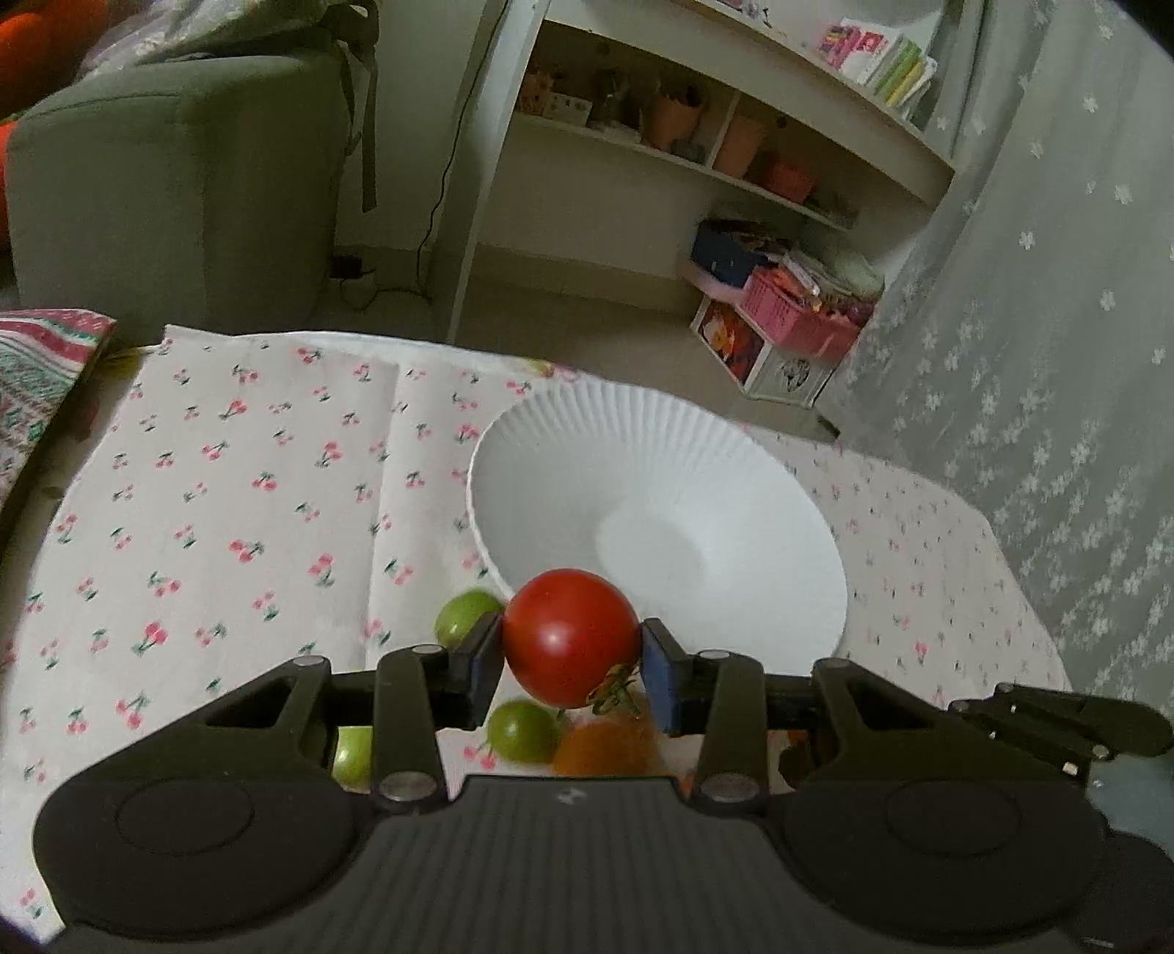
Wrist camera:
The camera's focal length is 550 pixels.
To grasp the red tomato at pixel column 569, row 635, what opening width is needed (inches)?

1.4 in

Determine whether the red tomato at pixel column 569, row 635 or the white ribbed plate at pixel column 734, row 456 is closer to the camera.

the red tomato

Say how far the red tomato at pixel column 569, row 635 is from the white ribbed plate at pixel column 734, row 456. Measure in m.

0.241 m

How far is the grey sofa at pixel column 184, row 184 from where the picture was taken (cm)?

23.0 cm

